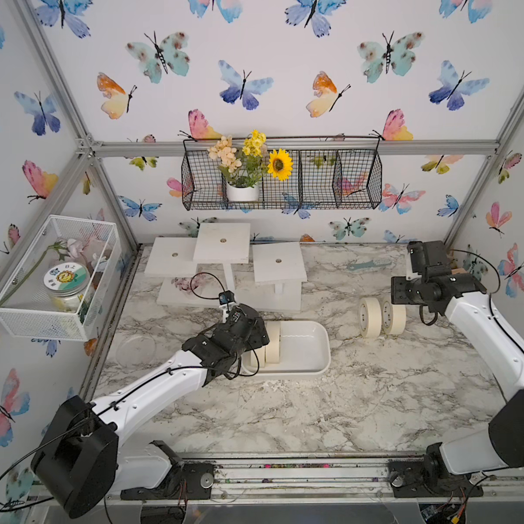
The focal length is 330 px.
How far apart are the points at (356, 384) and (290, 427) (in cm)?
21.8
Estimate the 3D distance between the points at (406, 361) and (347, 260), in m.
0.407
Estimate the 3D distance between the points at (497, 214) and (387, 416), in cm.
68.0
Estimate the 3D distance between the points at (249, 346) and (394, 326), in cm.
43.1
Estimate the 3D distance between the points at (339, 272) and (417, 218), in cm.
33.2
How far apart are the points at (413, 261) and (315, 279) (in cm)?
48.2
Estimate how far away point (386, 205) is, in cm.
114.9
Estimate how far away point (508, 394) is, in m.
0.460
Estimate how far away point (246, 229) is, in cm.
95.2
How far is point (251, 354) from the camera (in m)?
0.854
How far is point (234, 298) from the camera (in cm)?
77.7
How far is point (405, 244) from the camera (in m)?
1.256
